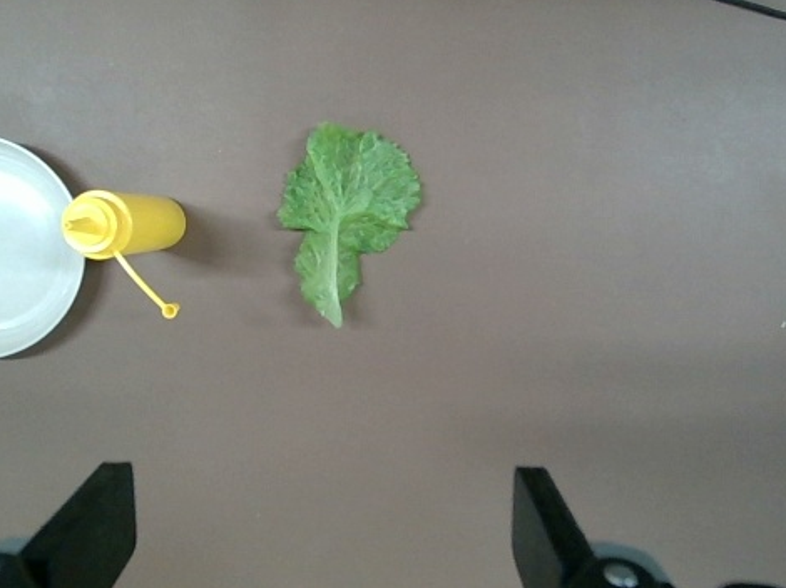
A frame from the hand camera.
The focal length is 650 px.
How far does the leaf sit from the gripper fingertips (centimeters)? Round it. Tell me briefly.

The straight-line distance between the gripper tips and the leaf is 41 centimeters.

